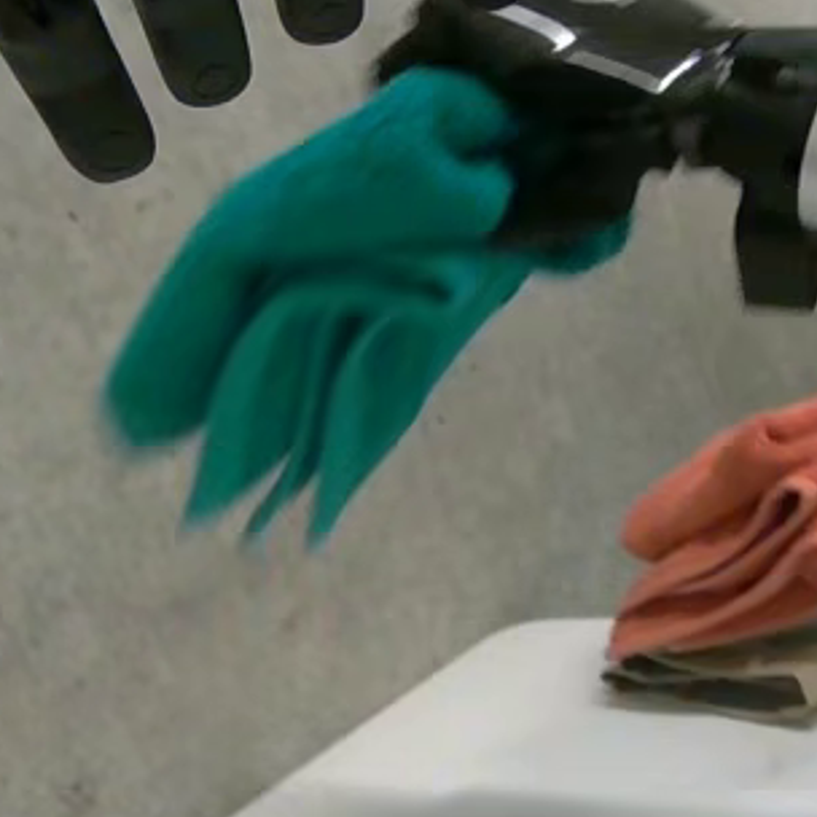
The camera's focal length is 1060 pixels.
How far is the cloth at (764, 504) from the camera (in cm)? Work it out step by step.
Physical span ≈ 12.2 cm
Opposite edges: (741, 426), (800, 621)
Apparent span = √((800 − 741)² + (621 − 426)²) = 204 px
Distance from the camera = focal length × physical span / apparent span = 1060 × 12.2 / 204 = 63.4 cm
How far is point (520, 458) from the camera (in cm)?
108.4
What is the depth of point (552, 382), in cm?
114.2
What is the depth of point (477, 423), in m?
1.040
